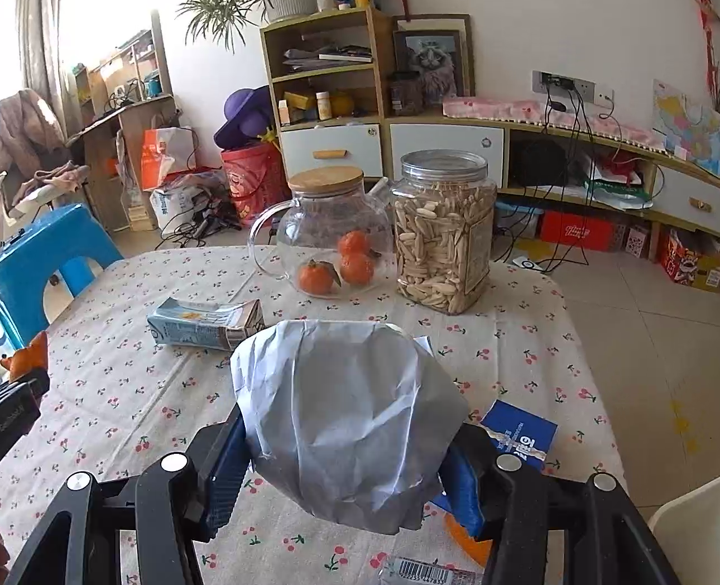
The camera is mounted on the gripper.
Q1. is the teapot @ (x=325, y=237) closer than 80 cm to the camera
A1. Yes

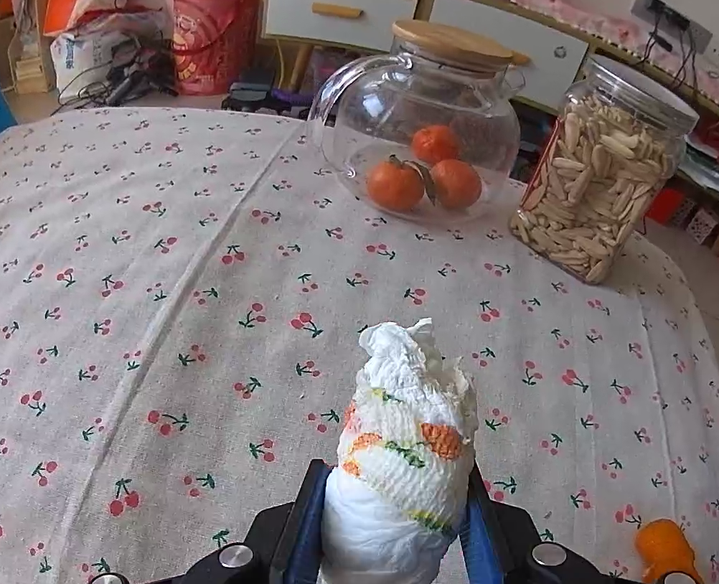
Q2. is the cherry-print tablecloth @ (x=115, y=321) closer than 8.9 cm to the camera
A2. No

